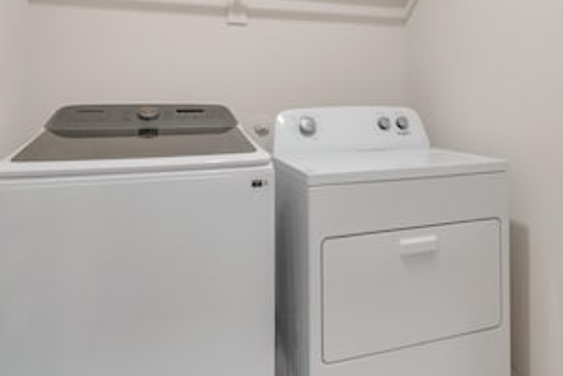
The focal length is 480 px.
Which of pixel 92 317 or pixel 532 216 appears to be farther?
pixel 532 216

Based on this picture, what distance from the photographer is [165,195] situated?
52.2 inches

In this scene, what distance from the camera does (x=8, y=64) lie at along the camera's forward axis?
70.6 inches

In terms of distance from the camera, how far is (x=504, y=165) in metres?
1.59

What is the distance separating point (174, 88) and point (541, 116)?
5.10ft

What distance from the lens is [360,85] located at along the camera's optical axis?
8.02ft

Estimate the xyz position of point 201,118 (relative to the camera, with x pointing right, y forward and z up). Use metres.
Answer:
(-0.29, 1.82, 0.27)

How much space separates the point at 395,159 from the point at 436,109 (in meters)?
0.68

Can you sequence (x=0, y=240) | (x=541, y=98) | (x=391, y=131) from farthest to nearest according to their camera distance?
1. (x=391, y=131)
2. (x=541, y=98)
3. (x=0, y=240)

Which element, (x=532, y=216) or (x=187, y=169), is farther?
(x=532, y=216)

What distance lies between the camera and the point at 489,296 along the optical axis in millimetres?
1658

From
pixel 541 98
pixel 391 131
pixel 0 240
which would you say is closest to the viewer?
pixel 0 240

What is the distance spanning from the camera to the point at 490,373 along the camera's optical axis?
170cm

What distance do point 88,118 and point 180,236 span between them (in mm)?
685

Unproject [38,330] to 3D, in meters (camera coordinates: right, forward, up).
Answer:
(-0.58, 1.32, -0.32)

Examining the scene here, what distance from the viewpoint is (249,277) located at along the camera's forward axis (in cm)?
142

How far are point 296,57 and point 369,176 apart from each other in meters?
1.07

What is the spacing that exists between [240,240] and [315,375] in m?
0.49

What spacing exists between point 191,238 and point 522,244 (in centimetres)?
123

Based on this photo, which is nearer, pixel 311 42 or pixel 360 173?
pixel 360 173

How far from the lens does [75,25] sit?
6.81 feet

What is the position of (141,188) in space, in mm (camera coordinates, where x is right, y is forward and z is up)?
(-352, 1308, 14)

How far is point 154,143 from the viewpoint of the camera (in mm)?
1527
